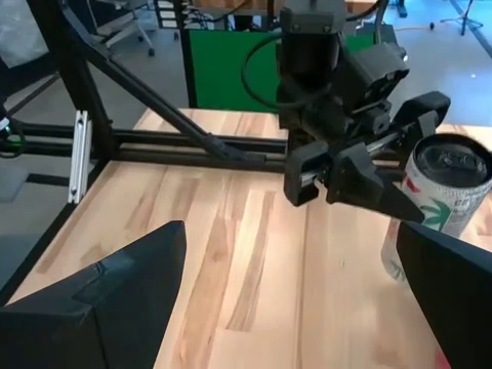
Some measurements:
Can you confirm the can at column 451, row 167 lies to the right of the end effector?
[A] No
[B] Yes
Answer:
B
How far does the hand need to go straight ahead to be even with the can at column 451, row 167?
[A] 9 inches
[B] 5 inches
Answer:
B
